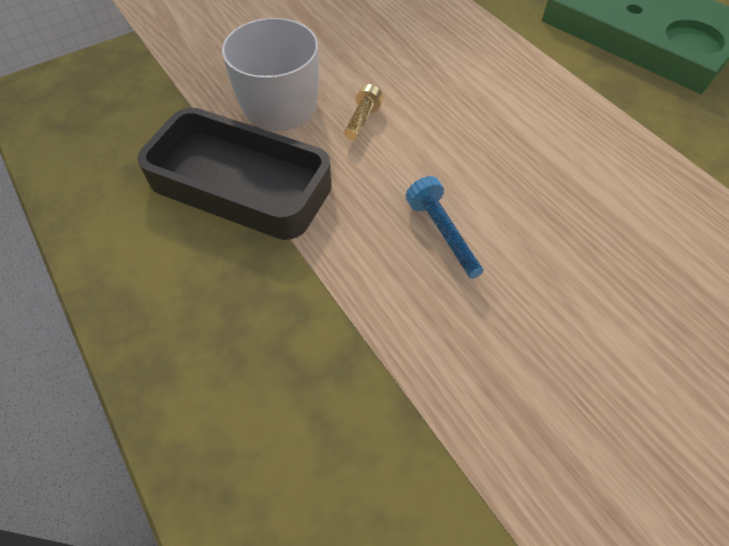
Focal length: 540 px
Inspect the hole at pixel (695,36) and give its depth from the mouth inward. 5 mm
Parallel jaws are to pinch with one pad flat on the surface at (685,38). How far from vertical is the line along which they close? 0 degrees
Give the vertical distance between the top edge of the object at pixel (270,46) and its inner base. 35 mm
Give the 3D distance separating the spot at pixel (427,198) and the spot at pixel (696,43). 218 mm
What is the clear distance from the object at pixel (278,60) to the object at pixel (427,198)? 81 mm
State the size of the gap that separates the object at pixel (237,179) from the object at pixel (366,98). 25 mm
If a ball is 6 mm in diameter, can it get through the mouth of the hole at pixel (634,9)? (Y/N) Y
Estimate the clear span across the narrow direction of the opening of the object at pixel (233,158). 40 mm
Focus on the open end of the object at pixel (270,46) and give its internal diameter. 49 mm
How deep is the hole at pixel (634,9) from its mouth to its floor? 5 mm
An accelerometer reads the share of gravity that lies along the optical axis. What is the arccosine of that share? 32 degrees
